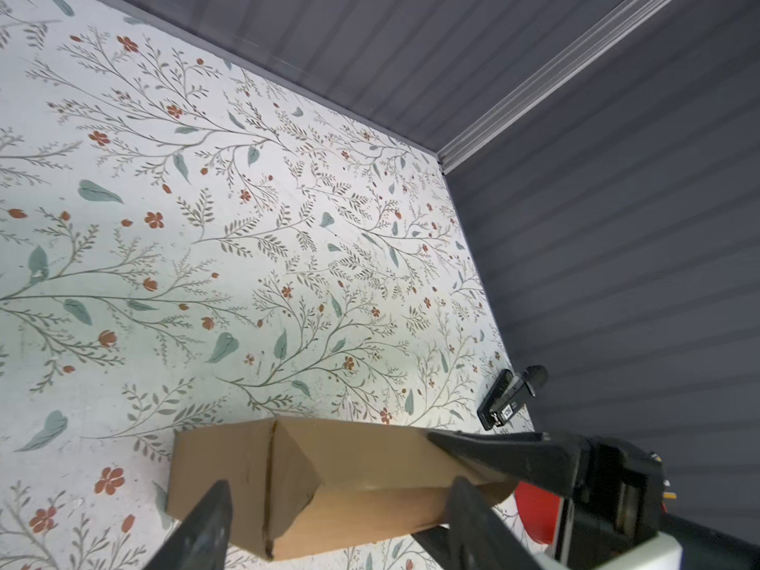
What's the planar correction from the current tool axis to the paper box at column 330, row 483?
left: 3mm, then down: 23mm
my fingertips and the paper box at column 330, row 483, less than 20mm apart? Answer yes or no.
no
